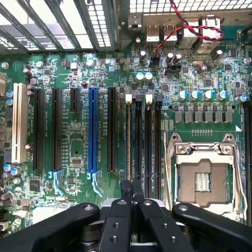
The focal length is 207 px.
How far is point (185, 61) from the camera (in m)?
0.225
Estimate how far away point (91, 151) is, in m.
0.219
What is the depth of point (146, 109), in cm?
22.1
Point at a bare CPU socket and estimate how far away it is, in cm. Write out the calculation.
Location: (203, 174)
Edges: (175, 176), (239, 176)
Span in pixels = 239 − 175 = 64 px
Physical span ≈ 6.7 cm
Distance = focal length × physical span / span in pixels = 207 × 6.7 / 64 = 21.7 cm
